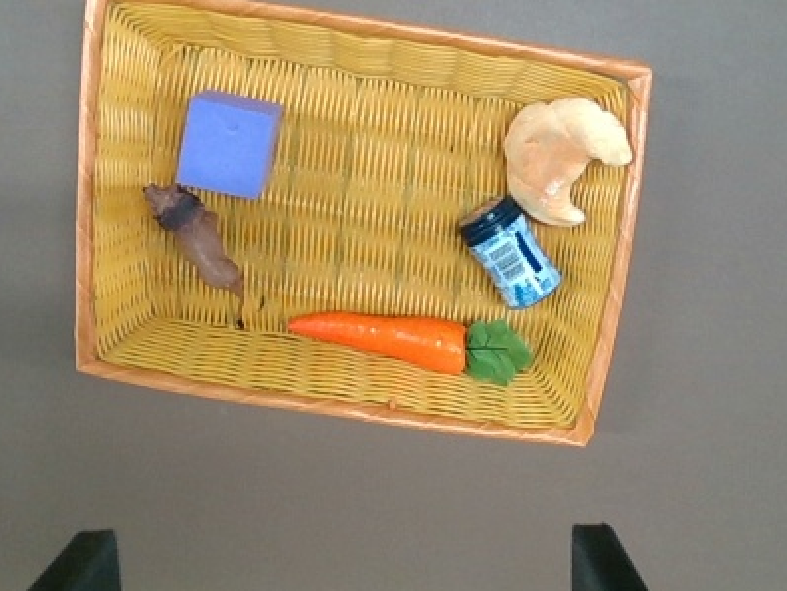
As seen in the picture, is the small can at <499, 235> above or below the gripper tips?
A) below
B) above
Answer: B
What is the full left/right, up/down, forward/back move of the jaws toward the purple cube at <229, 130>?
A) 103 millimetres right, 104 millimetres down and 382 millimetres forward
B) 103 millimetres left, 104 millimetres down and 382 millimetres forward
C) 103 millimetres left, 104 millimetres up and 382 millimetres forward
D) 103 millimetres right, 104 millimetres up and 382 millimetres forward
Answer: C
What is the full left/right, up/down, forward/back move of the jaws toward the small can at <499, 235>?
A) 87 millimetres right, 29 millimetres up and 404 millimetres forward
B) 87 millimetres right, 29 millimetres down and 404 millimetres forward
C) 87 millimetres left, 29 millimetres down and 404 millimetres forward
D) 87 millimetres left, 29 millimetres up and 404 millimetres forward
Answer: A
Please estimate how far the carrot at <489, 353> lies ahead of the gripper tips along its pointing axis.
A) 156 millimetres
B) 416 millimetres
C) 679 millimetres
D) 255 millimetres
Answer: B
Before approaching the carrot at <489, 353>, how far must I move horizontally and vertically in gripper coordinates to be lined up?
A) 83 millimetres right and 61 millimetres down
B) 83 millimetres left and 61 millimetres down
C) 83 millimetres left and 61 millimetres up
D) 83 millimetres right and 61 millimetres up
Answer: A
